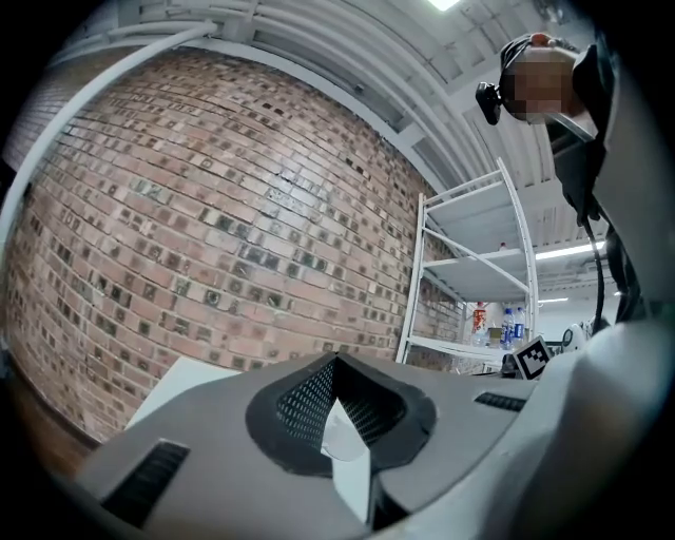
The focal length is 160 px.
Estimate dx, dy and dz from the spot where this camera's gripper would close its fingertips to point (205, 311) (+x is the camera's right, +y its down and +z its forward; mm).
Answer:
(-420, 86, 289)

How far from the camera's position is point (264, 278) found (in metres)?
0.510

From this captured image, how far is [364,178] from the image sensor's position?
857 mm

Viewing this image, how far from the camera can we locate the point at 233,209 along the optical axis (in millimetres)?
489

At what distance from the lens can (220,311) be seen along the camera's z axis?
424 mm

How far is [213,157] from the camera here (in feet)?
1.515

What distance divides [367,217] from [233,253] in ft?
2.091

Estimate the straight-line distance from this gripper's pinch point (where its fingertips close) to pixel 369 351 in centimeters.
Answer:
67.4

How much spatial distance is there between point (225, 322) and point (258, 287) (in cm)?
15.7

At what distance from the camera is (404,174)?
114.8cm

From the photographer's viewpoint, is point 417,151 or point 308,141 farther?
point 417,151

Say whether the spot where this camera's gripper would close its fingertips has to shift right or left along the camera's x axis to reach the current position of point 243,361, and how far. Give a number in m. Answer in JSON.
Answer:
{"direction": "left", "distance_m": 0.316}

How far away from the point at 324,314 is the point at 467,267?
0.899 meters

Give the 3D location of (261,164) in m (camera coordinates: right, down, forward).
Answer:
(-0.322, -0.430, 0.559)

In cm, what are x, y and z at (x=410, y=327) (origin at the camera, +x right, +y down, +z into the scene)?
(42.7, 35.9, 85.5)

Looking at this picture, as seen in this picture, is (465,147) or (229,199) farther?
(465,147)

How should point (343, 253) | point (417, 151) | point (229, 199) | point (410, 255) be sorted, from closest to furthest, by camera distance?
point (229, 199) < point (343, 253) < point (410, 255) < point (417, 151)

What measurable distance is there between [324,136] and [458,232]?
1310mm

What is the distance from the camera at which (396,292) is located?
32.48 inches

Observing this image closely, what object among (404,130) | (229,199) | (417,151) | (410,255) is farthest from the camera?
(417,151)

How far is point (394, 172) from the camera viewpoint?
1.067 metres

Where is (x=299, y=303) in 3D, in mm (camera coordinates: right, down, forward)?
(-141, 132, 556)

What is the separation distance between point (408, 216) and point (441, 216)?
366 mm

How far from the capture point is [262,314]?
48.7 centimetres

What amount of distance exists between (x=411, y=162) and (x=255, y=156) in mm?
1403

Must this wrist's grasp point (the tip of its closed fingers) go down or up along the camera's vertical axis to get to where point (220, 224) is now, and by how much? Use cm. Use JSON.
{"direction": "up", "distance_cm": 19.9}

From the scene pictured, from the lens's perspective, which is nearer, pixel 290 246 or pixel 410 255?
pixel 290 246
